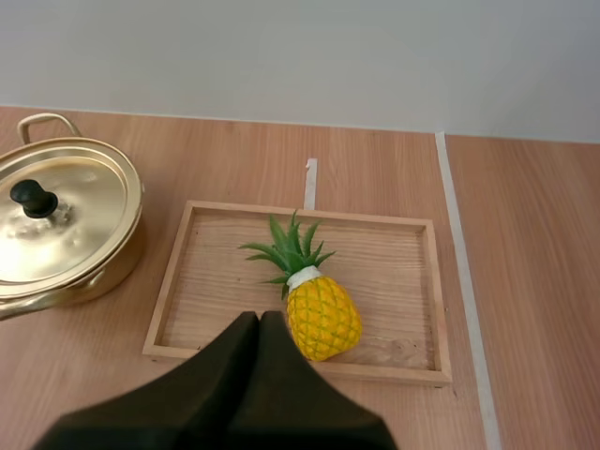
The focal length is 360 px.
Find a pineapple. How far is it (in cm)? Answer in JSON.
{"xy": [323, 319], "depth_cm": 28.5}
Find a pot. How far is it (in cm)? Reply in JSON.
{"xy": [71, 229], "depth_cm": 31.3}
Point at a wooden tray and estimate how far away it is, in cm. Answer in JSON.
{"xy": [384, 262], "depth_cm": 37.5}
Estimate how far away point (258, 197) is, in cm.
42.5
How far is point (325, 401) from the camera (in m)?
0.061
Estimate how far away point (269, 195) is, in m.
0.427
